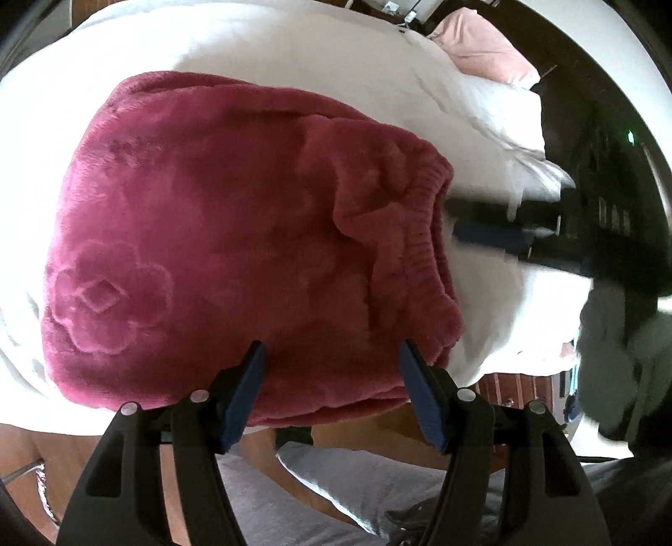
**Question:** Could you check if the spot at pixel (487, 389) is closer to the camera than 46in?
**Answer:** Yes

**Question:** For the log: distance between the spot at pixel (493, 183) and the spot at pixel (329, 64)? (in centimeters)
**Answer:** 36.8cm

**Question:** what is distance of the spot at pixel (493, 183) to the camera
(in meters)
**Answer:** 0.384m

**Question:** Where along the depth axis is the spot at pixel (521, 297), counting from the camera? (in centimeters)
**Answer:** 35.0cm

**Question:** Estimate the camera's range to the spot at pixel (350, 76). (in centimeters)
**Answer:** 36.0cm

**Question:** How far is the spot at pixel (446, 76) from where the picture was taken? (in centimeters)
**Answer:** 50.9cm

